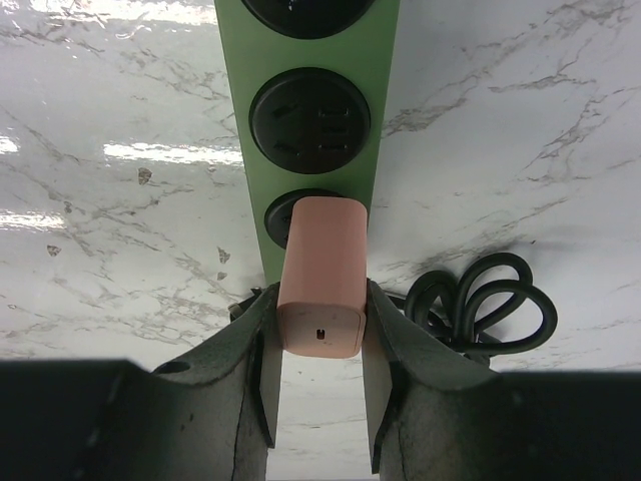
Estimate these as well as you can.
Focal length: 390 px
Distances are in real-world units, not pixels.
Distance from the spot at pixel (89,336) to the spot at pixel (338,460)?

0.512 metres

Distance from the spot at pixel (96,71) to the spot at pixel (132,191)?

0.058 metres

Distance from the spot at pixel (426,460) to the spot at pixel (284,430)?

0.487 metres

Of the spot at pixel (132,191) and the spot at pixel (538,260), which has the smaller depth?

The spot at pixel (132,191)

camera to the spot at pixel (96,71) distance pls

0.135 metres

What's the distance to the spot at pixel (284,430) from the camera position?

0.498 metres

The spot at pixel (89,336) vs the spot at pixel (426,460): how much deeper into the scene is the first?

0.227 metres

